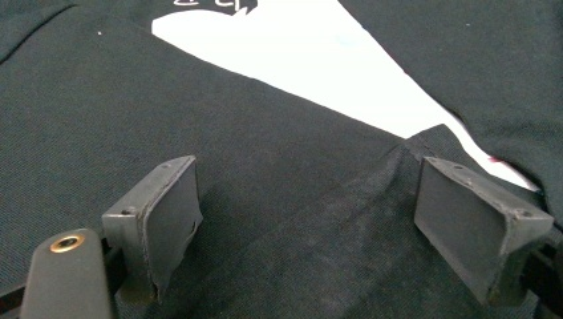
<question>Report the depth value at pixel 175,262. No need to be exact.</question>
<answer>76 millimetres</answer>
<question>How far is pixel 517,113 to pixel 499,21? No need to be exact.</question>
<answer>66 millimetres</answer>
<question>Depth estimate for pixel 287,72, please. No need to be exact.</question>
<answer>137 millimetres</answer>
<question>Judging from the image, how far is pixel 175,262 from pixel 85,16? No need to be exact.</question>
<answer>149 millimetres</answer>
